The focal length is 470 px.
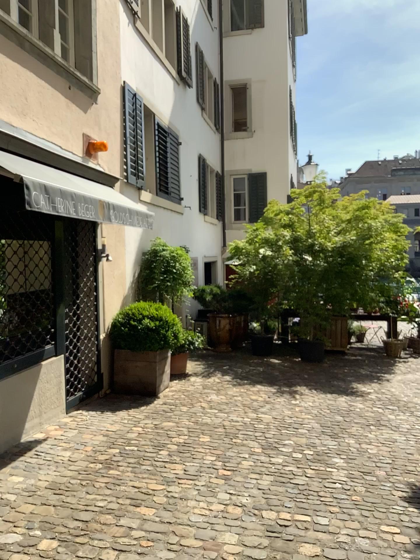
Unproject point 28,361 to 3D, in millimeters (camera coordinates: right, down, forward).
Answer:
(-1683, 762, 4324)

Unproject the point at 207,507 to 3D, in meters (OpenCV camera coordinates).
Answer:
(-0.02, 1.46, 2.99)

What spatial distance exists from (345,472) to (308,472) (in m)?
0.30

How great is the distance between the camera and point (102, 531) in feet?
8.78

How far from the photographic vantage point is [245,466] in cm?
369

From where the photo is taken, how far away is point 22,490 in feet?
10.5

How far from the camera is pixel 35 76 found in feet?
14.3

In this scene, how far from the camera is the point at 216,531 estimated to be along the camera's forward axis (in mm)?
2711

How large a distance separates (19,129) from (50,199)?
105cm

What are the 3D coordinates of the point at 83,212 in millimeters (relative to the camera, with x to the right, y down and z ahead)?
(-1059, -549, 3887)

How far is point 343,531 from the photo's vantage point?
109 inches

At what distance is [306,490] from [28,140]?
358 centimetres

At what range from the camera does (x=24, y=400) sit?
4.17 m

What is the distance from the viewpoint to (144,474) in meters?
3.44

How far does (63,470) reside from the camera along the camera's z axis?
11.5ft
